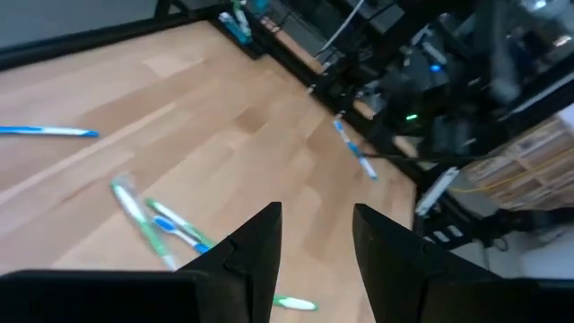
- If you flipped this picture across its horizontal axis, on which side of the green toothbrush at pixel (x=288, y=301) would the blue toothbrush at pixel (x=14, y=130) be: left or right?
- Left.
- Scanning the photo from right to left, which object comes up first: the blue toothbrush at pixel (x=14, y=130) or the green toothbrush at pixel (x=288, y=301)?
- The green toothbrush.
